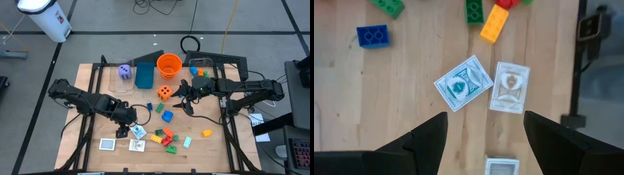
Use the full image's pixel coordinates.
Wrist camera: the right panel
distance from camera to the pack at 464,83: 11.2 inches.
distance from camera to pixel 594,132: 13.7 inches.
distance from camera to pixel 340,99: 10.9 inches.
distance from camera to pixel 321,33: 10.6 inches.
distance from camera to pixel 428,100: 11.7 inches.
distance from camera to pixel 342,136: 11.0 inches.
